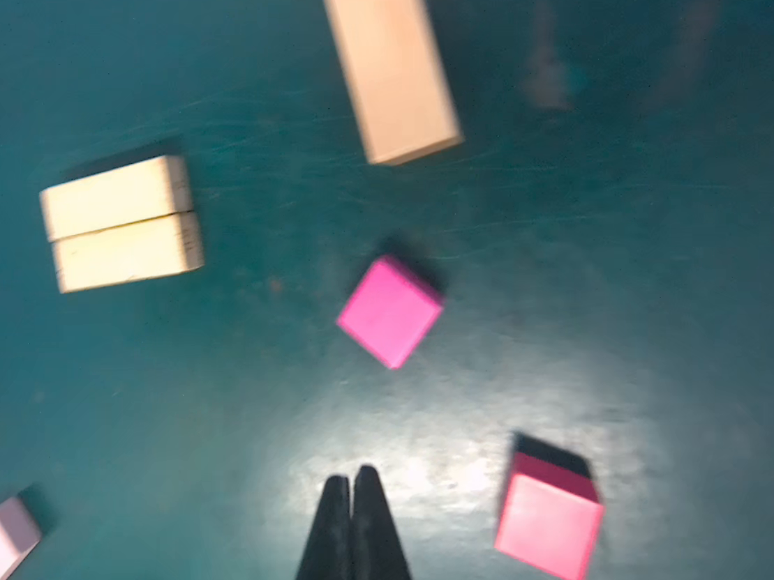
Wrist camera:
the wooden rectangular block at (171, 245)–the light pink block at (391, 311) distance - 105 millimeters
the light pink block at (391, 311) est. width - 31 millimeters
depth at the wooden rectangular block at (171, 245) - 215 millimeters
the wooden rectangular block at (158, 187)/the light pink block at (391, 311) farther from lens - the wooden rectangular block
